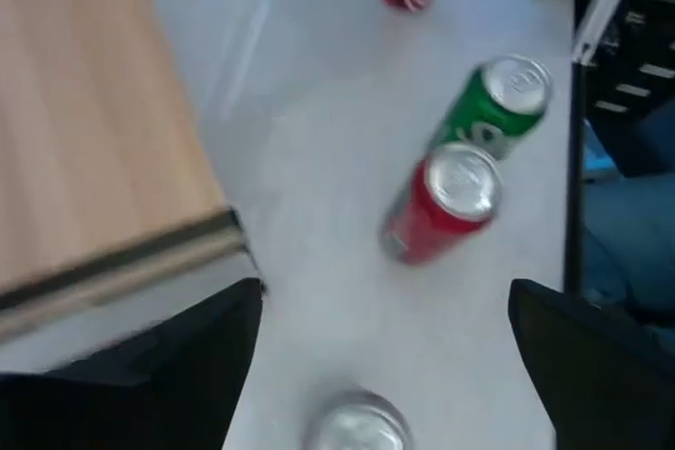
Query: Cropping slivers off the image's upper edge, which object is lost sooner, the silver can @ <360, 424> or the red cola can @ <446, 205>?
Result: The red cola can
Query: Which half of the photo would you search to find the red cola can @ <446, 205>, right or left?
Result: Right
